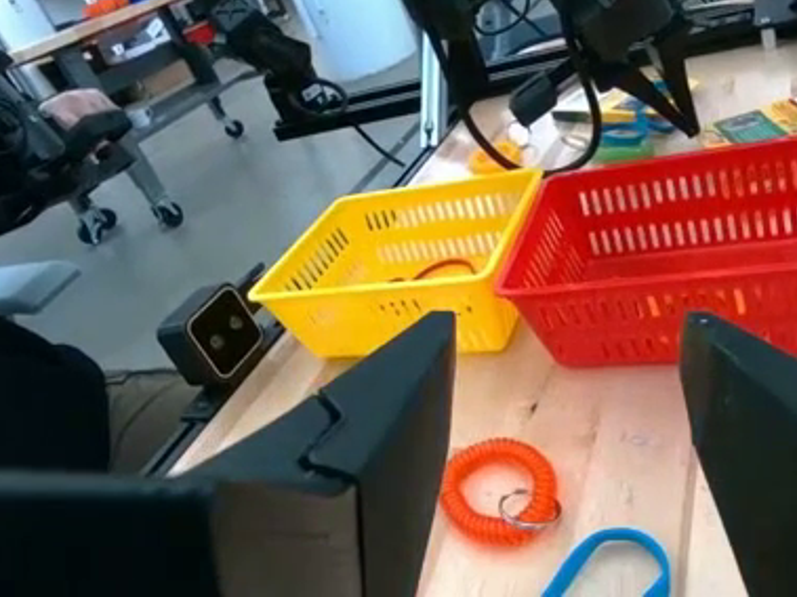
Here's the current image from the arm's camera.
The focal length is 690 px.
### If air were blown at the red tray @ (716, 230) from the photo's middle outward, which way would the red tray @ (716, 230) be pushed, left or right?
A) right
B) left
A

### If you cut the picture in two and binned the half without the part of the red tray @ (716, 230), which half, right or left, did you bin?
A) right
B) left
B

